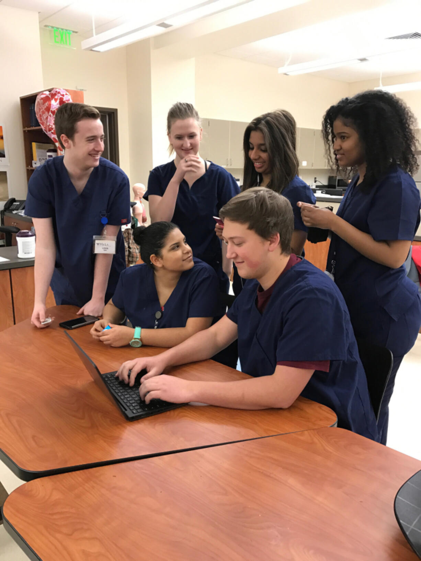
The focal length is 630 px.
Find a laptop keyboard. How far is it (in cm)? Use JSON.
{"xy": [132, 395], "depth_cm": 155.5}
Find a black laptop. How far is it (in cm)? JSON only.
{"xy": [123, 390], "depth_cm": 157.6}
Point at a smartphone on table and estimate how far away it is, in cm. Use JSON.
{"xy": [78, 322], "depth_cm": 203.5}
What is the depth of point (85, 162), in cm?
204.9
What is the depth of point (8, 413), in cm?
150.9
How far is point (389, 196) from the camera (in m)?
1.772
